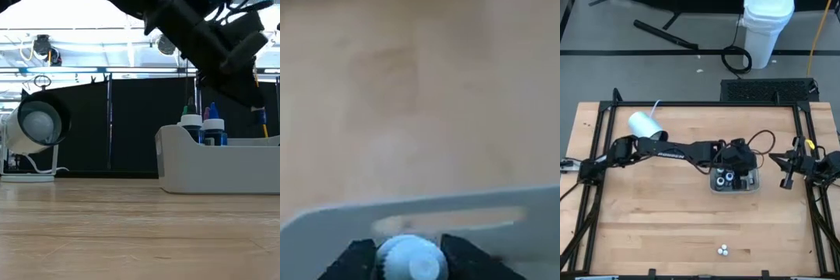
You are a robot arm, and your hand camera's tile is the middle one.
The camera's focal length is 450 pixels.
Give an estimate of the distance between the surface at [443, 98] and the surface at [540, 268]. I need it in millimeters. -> 113 mm
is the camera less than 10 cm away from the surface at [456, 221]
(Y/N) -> N
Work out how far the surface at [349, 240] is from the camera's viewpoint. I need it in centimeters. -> 16.2 cm
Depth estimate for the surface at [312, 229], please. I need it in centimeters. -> 15.7 cm
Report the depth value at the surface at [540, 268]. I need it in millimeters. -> 201 mm
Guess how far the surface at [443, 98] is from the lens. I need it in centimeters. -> 26.9 cm
